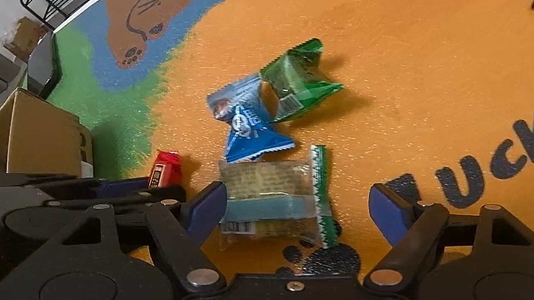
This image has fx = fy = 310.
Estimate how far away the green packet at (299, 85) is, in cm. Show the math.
True span ≈ 4.2 cm
Edge pixels: (283, 53), (311, 109)
Span in pixels = √((311 − 283)² + (109 − 53)²) = 63 px
Distance = focal length × true span ÷ span in pixels = 310 × 4.2 ÷ 63 = 20.7 cm
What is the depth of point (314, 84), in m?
0.191
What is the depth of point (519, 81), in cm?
18.3
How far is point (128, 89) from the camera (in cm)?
28.8
